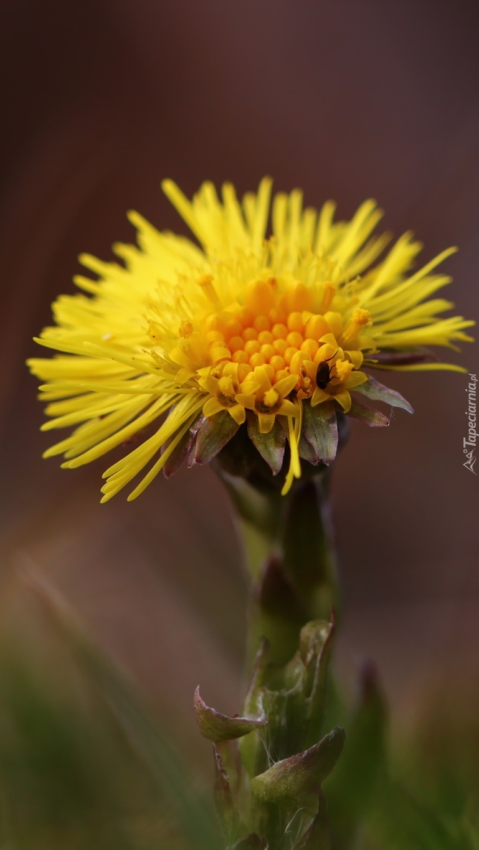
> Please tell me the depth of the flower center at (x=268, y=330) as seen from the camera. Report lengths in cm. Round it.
Approximately 7 centimeters
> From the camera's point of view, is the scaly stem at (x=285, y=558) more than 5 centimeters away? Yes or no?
Yes
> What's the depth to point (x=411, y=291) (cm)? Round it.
Approximately 7 centimeters
